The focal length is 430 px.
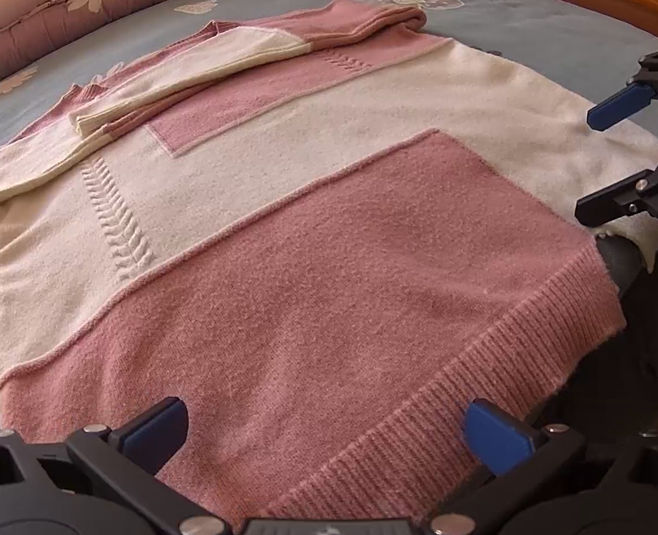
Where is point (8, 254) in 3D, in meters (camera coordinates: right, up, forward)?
(-0.216, 0.014, 0.230)

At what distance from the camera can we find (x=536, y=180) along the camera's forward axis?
23.4cm

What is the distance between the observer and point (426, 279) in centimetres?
18.6

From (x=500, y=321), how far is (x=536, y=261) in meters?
0.045

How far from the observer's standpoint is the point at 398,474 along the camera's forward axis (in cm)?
13.5

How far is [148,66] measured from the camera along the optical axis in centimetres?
43.6

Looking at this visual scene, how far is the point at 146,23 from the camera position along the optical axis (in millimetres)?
635

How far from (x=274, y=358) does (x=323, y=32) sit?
359 millimetres

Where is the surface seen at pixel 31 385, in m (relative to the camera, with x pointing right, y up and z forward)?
(-0.144, -0.054, 0.165)

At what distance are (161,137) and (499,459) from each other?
0.985 feet

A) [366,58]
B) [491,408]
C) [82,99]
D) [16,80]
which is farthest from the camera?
[16,80]

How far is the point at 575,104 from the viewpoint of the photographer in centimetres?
28.6

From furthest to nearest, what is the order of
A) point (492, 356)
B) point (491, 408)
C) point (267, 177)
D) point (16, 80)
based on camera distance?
point (16, 80) → point (267, 177) → point (492, 356) → point (491, 408)

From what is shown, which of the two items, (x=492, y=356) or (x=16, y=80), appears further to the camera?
(x=16, y=80)

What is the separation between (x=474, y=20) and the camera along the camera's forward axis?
0.455 metres

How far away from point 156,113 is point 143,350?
0.240m

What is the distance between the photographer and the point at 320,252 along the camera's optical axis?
0.666ft

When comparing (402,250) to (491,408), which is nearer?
(491,408)

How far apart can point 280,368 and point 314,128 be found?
0.177 metres

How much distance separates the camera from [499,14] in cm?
47.7

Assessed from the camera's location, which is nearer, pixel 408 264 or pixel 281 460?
pixel 281 460

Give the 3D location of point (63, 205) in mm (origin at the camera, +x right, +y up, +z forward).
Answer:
(-186, 47, 257)

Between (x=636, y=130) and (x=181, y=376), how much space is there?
0.356 meters
